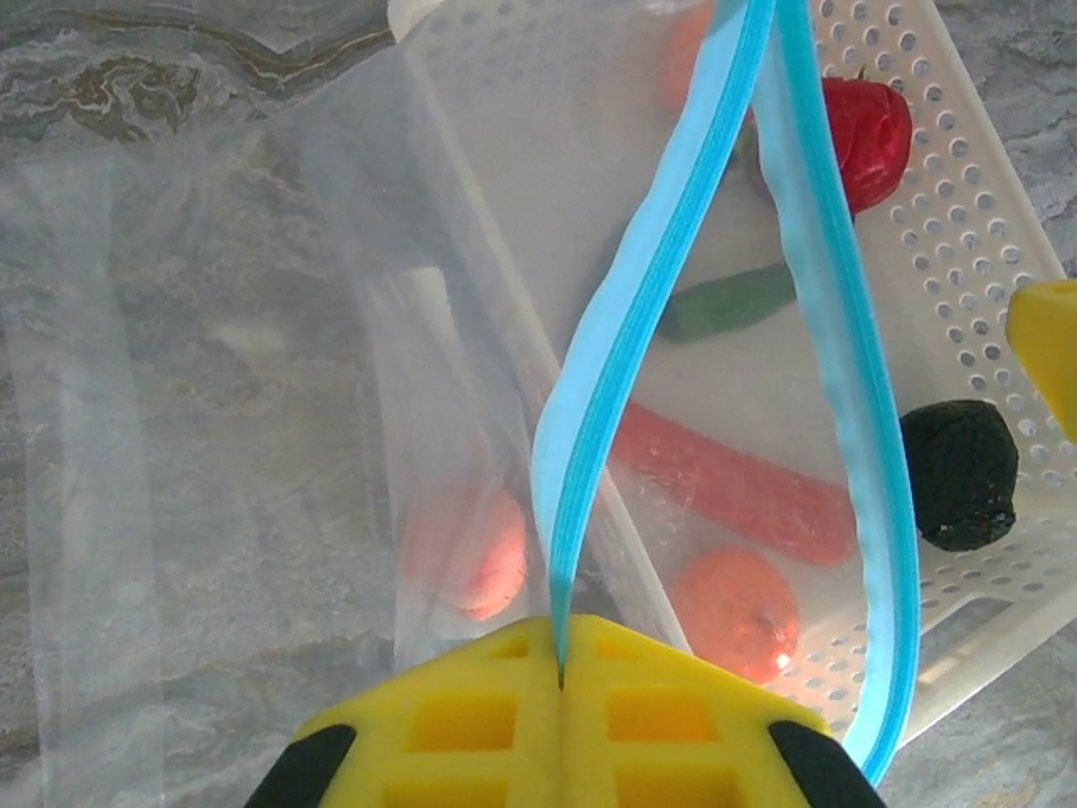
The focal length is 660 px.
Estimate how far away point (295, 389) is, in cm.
29.1
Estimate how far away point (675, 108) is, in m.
0.36
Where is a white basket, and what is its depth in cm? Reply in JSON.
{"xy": [954, 239], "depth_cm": 34.1}
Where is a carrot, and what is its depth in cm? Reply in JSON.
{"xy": [783, 509], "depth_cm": 32.6}
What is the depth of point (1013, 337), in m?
0.17
